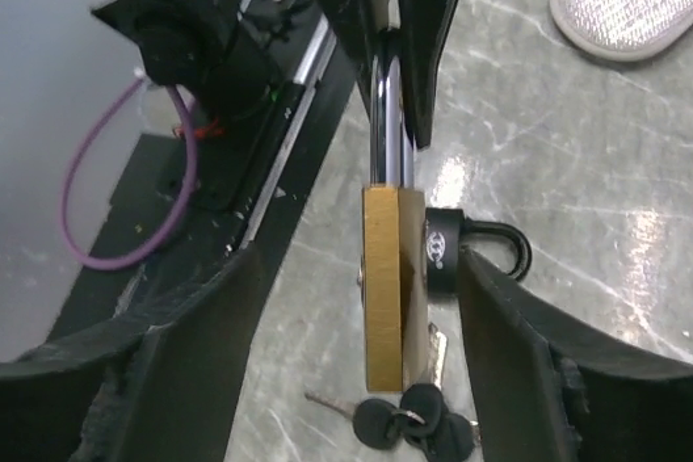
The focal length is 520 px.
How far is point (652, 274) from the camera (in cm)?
28.8
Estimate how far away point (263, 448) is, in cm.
31.0
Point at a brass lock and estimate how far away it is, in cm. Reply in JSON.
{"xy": [395, 301], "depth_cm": 12.5}
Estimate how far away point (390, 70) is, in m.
0.147
